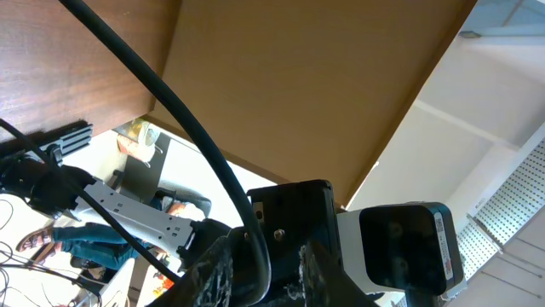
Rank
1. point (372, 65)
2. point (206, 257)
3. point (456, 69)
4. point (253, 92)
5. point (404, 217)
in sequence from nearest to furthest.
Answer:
point (206, 257) < point (404, 217) < point (372, 65) < point (253, 92) < point (456, 69)

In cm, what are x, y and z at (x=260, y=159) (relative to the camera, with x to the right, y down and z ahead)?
(-4.8, 1.8, 101.2)

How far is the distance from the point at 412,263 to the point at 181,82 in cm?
93.1

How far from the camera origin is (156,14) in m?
0.743

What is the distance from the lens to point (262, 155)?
39.61 inches

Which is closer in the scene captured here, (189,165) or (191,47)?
(191,47)

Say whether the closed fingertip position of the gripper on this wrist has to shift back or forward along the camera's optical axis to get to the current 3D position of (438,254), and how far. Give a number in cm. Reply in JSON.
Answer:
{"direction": "forward", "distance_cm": 3.9}

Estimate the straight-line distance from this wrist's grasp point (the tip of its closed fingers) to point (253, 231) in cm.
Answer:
2.5

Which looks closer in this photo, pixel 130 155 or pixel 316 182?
pixel 316 182

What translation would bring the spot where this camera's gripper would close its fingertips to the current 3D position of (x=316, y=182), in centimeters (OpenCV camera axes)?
(2.9, -1.5, 8.6)

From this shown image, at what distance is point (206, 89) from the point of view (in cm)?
94.0

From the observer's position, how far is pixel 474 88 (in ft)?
7.114

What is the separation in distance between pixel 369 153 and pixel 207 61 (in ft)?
2.043

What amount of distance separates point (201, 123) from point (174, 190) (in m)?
2.038

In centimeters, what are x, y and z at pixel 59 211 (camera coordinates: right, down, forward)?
(-35.8, 9.5, 45.8)

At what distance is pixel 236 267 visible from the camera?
0.153 metres

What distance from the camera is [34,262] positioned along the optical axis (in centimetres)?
185.0

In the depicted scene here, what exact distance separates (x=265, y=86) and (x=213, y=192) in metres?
2.069

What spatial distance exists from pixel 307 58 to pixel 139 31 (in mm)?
483

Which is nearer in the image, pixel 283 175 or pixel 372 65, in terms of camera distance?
pixel 372 65

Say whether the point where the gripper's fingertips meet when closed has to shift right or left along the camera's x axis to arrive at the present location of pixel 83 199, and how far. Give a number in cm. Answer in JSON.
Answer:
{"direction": "left", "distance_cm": 30.5}

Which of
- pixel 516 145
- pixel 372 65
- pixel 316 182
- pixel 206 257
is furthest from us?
pixel 516 145

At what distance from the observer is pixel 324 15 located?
2.700 ft

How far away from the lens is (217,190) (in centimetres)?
279.5

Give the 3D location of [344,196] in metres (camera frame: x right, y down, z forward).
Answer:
(0.261, 0.155, 1.012)

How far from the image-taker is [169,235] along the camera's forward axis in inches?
17.94

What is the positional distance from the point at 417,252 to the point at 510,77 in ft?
8.901
